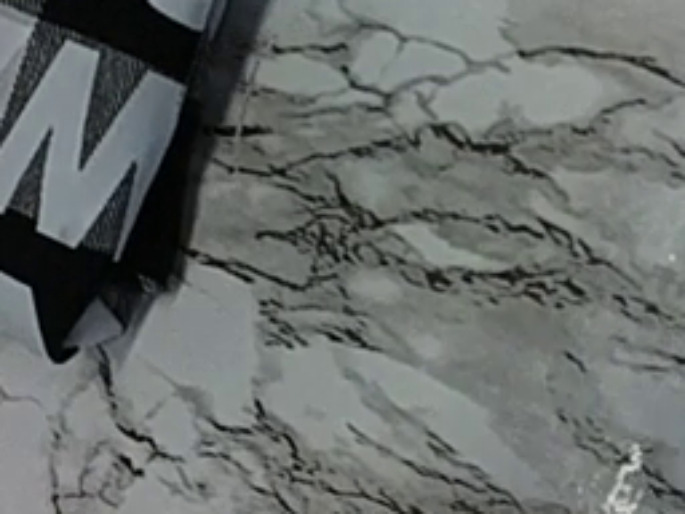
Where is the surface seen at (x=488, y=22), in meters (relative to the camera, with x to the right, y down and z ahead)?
(0.028, -0.046, 0.175)

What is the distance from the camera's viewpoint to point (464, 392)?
0.550 feet

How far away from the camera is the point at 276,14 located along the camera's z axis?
0.193 m

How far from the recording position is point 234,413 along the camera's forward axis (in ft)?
0.603

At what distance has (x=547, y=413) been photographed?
162 millimetres

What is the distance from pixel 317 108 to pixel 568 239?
5.8 cm

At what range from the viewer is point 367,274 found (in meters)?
0.177

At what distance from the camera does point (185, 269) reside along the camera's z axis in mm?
192

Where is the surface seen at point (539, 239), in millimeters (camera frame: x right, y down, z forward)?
(36, -3, 166)

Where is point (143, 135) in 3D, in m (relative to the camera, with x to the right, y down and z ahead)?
(-0.038, -0.022, 0.170)

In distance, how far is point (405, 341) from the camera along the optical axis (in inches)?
6.81

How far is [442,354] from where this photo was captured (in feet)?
0.557

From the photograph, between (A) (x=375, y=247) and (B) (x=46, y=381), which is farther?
(B) (x=46, y=381)

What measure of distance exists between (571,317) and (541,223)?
0.059 ft

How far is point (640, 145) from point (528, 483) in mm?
65

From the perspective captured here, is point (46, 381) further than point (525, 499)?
Yes

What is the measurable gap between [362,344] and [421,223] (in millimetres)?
26

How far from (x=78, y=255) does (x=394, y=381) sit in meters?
0.064

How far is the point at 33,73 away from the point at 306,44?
57 mm

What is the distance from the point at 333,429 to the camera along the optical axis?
0.576 ft
